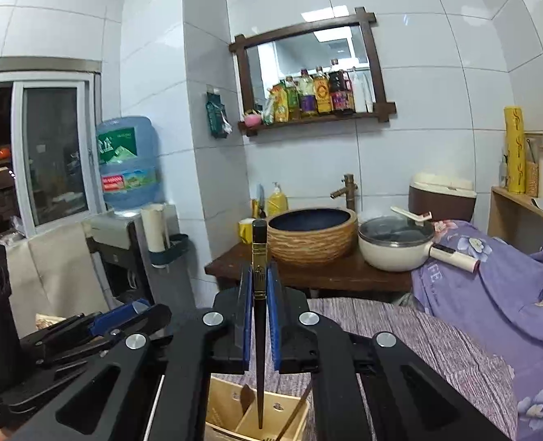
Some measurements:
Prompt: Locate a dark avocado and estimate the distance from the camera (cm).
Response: I don't see any dark avocado in this image.

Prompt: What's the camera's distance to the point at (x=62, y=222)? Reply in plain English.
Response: Measured from the camera, the point at (x=62, y=222) is 86.1 cm away.

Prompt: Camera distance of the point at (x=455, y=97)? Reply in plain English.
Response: The distance between the lens and the point at (x=455, y=97) is 82.1 cm.

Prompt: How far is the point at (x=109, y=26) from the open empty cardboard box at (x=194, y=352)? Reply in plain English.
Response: There isn't an open empty cardboard box in this view.

